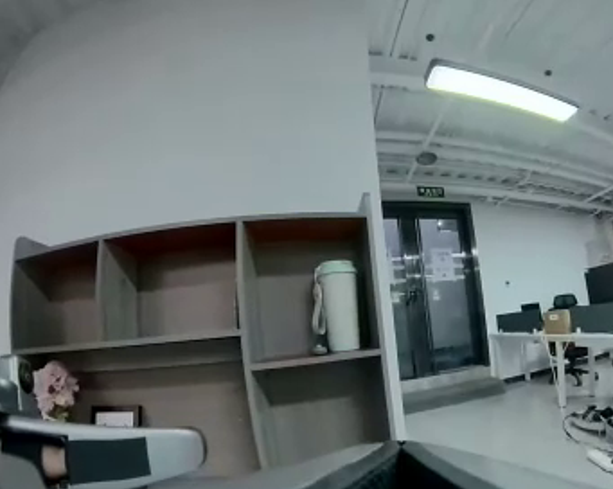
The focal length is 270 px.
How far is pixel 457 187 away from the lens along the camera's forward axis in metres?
3.114

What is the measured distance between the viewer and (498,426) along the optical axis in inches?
59.67

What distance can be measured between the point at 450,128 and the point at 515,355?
2.902m

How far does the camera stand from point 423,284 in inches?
124.58

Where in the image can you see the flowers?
[53, 385]

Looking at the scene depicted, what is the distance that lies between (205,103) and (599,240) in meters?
5.481

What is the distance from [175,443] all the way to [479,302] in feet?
12.064

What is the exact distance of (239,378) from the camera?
22.90 inches

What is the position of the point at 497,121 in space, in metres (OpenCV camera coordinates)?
(1.671, -1.284, 2.131)

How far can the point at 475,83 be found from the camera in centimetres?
140.6

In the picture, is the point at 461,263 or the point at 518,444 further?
the point at 461,263

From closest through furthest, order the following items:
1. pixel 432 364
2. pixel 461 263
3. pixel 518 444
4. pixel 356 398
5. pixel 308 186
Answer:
pixel 356 398 → pixel 308 186 → pixel 518 444 → pixel 432 364 → pixel 461 263

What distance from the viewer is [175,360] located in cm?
58.8

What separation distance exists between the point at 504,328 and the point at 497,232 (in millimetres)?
1418

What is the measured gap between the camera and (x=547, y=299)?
108.81 inches

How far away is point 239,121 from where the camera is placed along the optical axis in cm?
78.8

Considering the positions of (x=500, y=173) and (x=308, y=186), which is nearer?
(x=308, y=186)

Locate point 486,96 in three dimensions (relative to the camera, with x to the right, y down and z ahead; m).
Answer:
(1.063, -1.044, 1.469)
